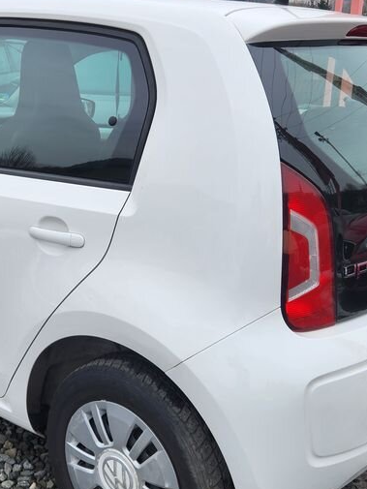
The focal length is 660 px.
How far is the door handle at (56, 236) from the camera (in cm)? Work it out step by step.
Opposite edges: (28, 230), (85, 242)
Real size ~ 13.5 cm
Size in the image = sqrt((85 - 28)**2 + (242 - 230)**2) = 58 px
Depth = focal length * real size / size in the image = 660 * 13.5 / 58 = 153.6 cm
